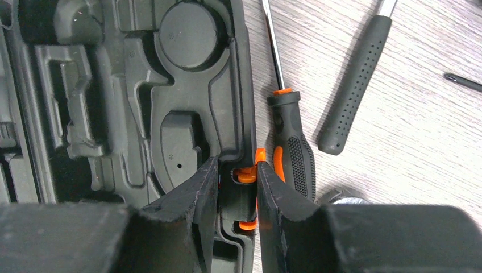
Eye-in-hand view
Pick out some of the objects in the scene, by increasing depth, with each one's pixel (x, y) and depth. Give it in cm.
1. black plastic tool case: [112, 100], 16.7 cm
2. black orange screwdriver: [294, 159], 18.2 cm

